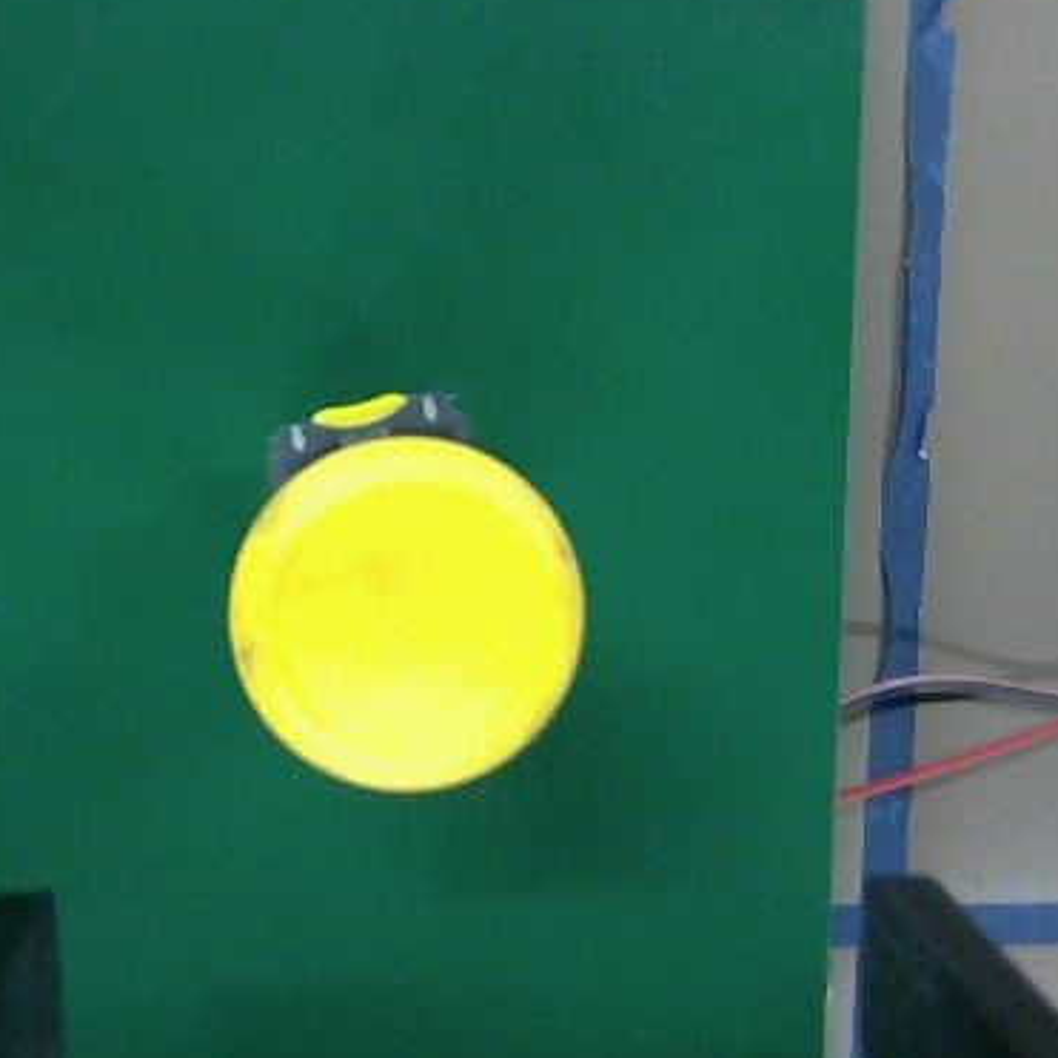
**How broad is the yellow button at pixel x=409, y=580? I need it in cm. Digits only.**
4.2

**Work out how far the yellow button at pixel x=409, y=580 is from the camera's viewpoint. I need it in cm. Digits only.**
15.6

